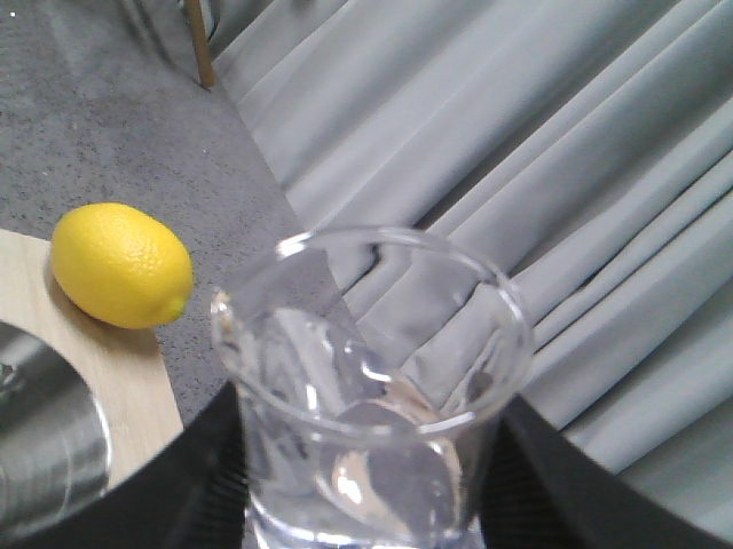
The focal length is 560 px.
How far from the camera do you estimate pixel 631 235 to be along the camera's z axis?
52.2 cm

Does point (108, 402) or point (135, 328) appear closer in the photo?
point (108, 402)

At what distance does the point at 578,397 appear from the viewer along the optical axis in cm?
53.5

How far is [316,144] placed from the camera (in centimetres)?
78.0

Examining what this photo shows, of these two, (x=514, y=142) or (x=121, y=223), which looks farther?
(x=514, y=142)

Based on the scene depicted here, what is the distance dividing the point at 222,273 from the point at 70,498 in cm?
42.3

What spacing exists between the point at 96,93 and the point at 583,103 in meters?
0.486

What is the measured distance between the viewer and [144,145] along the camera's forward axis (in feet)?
1.862

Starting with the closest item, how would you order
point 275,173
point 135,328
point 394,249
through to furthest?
1. point 394,249
2. point 135,328
3. point 275,173

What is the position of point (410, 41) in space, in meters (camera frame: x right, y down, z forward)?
(0.051, -0.285, 0.728)

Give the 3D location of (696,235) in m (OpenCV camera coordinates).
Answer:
(0.282, -0.024, 0.489)

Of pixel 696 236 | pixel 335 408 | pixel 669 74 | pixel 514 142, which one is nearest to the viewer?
pixel 335 408

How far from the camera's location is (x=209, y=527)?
8.0cm

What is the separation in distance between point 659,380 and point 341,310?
482 millimetres

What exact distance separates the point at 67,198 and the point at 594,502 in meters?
0.441

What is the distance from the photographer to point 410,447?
62 mm

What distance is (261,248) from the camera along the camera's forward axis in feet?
2.009

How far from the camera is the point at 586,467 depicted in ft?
0.261

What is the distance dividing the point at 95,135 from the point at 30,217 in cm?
15.8

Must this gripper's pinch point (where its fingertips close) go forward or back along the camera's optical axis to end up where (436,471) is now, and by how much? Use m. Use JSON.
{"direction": "back", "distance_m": 0.052}

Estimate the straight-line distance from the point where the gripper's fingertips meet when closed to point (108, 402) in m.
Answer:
0.237

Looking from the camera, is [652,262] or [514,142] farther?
[514,142]

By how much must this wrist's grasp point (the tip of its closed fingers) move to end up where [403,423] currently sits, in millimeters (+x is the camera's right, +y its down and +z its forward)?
(5, -3, -18)

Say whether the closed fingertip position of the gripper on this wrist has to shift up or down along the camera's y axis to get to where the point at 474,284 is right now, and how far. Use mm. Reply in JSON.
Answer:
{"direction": "up", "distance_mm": 27}

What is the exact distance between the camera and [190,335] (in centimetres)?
42.0

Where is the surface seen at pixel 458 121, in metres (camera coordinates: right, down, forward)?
(0.101, -0.162, 0.647)

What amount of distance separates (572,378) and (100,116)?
1.682 feet
